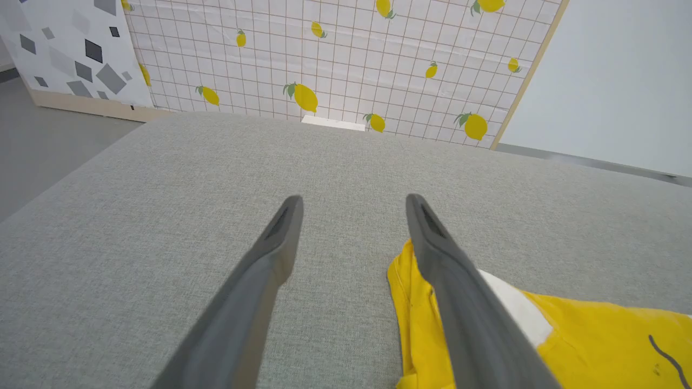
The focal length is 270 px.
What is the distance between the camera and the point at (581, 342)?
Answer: In camera coordinates, the point at (581, 342) has a depth of 173 mm.
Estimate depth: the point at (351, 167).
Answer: Seen from the camera, the point at (351, 167) lies at a depth of 320 mm.
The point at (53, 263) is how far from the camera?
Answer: The range from the camera to the point at (53, 263) is 189 mm.
